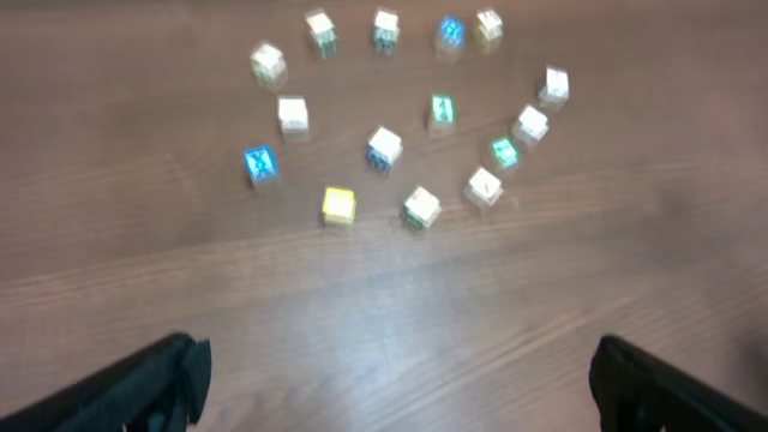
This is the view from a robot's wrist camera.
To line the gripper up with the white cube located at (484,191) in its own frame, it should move 11 centimeters to the right and 10 centimeters down.
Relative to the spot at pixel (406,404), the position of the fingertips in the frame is higher.
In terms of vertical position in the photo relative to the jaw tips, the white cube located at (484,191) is further up.
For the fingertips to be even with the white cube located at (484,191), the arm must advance 35 centimeters.
